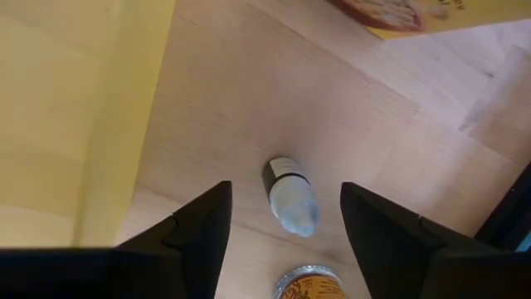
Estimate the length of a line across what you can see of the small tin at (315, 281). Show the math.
Real size ≈ 3.5 cm
Opposite edges: (278, 281), (341, 281)
Size in the image = 341 - 278 = 63 px
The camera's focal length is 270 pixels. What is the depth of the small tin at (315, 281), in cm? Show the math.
Depth = focal length · real size / size in the image = 270 · 3.5 / 63 = 15.0 cm
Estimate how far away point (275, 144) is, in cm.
13.0
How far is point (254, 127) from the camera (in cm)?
12.6
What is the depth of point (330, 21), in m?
0.118
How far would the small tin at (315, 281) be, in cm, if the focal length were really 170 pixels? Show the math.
Depth = focal length · real size / size in the image = 170 · 3.5 / 63 = 9.4 cm
